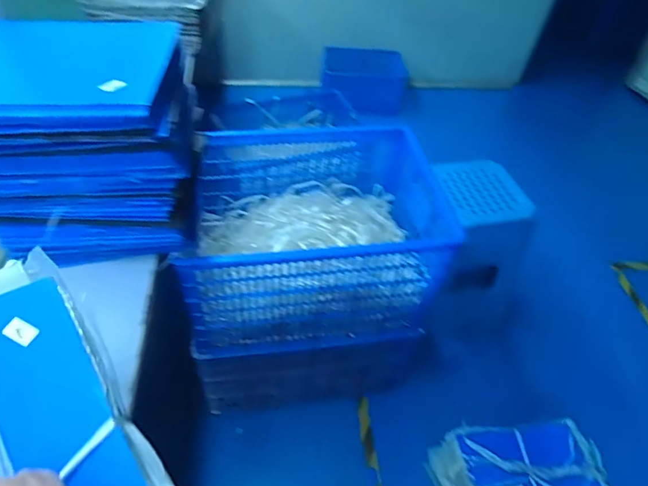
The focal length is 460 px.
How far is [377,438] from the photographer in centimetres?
171.4

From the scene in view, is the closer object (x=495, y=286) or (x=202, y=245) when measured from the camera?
(x=202, y=245)

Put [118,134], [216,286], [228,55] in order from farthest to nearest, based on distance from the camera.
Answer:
[228,55] > [216,286] > [118,134]

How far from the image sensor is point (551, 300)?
2.33 meters

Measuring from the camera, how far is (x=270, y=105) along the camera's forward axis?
222.1cm

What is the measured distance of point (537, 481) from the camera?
121.5 cm

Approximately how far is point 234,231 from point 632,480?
176.5cm

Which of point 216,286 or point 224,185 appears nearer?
point 216,286

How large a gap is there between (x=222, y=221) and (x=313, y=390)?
2.300 feet

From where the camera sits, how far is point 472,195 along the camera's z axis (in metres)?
1.50

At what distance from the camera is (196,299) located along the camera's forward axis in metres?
1.06

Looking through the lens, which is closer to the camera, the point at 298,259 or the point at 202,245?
the point at 298,259

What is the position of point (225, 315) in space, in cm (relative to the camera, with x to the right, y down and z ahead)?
(-24.9, 18.3, 113.9)

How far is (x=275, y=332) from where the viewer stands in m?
1.23

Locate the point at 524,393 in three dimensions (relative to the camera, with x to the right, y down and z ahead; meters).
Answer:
(0.826, 0.620, 1.913)

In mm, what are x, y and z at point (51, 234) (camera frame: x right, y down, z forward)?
(-483, -16, 792)

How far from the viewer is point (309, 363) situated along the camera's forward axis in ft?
5.31

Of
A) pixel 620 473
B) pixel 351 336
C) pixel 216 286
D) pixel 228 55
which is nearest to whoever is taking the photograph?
pixel 216 286

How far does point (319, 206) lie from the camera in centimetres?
134.4

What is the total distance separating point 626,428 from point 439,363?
30.32 inches

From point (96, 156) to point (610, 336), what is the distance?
2.15m

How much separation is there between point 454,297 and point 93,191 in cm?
126.4

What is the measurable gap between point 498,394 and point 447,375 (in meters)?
0.29
